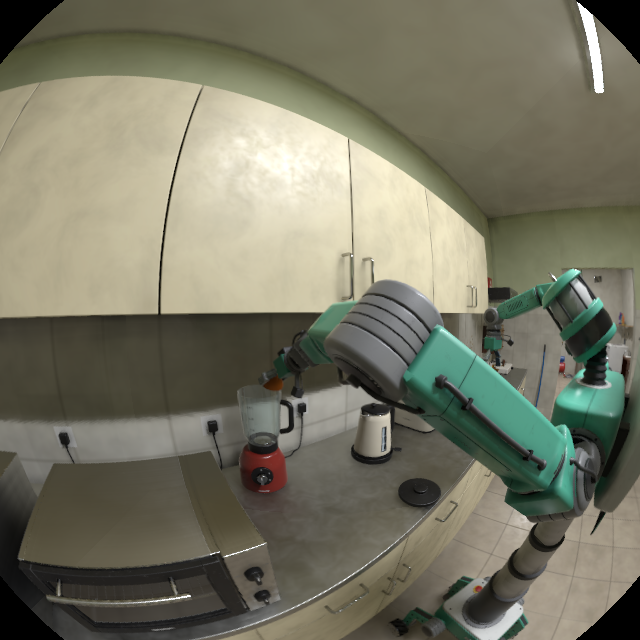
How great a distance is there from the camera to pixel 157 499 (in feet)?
0.99

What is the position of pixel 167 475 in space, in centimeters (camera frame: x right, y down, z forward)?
(-32.4, 33.1, 38.1)

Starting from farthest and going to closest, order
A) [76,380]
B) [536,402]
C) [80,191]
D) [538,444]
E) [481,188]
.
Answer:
[536,402]
[481,188]
[76,380]
[80,191]
[538,444]

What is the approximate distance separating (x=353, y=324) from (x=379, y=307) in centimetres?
2.9

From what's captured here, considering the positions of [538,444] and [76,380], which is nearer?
[538,444]

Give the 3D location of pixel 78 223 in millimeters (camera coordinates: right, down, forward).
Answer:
(-456, -182, 279)

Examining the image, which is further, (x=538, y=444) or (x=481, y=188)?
(x=481, y=188)

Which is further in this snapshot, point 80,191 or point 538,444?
point 80,191

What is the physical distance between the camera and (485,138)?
4.147 feet

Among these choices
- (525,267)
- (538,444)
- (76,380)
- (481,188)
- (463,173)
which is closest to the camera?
(538,444)

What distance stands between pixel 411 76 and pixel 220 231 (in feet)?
4.93

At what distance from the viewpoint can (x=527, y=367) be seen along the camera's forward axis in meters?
2.46

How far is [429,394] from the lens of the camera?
193 millimetres

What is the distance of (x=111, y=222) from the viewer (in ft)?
1.06

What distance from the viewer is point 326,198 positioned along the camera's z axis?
629 mm

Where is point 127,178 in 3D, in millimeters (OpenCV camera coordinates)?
(-385, -283, 329)

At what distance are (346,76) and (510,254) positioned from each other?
3.04 m

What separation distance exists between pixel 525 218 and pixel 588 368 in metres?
3.39

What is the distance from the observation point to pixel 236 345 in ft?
2.73

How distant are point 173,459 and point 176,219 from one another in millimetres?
533

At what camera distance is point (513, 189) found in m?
1.88

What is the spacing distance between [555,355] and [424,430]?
2.74m

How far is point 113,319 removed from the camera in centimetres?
57.4
